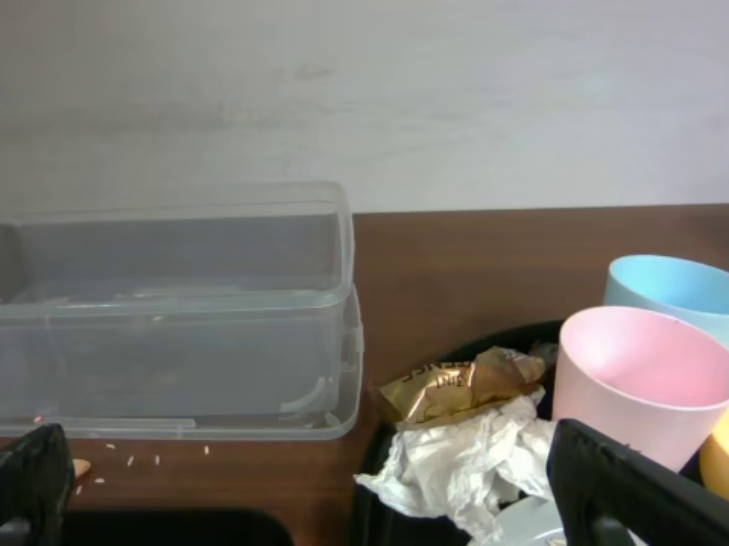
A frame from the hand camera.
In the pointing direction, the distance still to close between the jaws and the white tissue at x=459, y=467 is 11.8 centimetres.
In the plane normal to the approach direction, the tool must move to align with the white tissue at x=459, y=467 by 7.7 centimetres right and 13.4 centimetres down.
